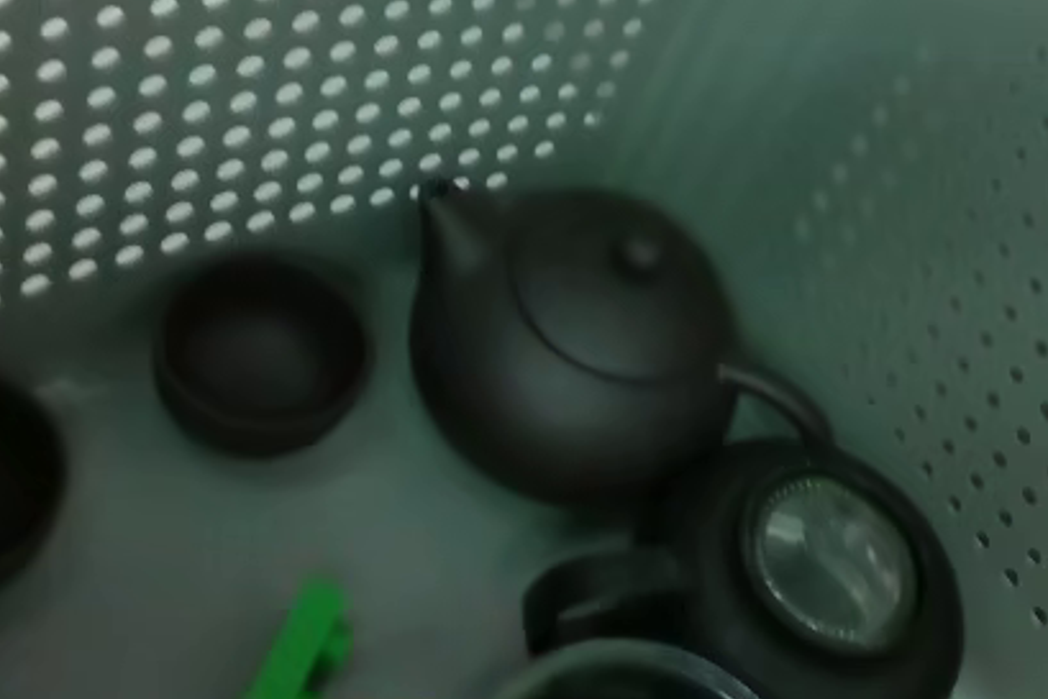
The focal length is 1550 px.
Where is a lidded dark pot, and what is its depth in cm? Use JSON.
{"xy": [818, 572], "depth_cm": 33.7}
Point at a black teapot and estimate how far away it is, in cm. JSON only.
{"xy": [570, 346], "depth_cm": 33.8}
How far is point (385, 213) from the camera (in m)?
0.377
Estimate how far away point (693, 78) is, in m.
0.379
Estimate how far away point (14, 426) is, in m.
0.325
